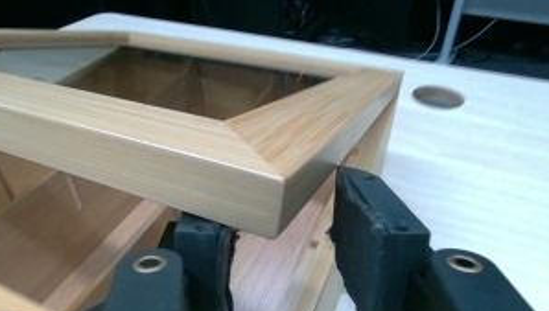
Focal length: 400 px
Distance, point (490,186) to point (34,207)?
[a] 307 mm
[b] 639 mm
a
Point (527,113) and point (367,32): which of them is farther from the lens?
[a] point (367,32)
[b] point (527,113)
a
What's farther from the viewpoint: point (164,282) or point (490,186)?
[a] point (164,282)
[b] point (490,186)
b
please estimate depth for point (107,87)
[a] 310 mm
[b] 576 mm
a
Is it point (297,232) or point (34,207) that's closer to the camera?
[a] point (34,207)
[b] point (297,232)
a
